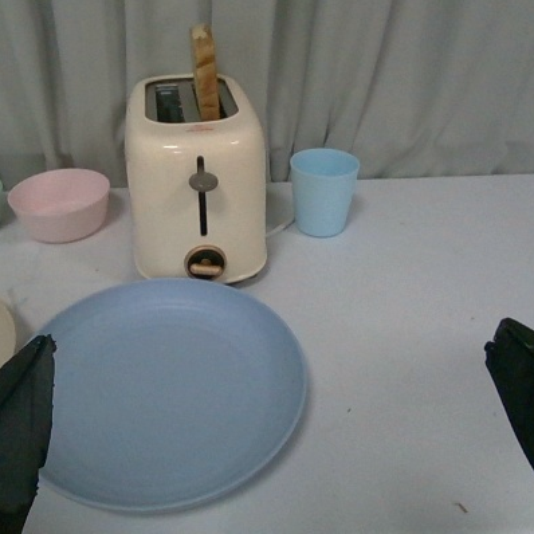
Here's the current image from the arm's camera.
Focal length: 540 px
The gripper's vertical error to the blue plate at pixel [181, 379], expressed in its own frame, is 26.0 cm down.
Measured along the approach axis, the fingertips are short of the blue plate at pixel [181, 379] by 23.4 cm.
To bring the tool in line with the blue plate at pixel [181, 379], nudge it left.
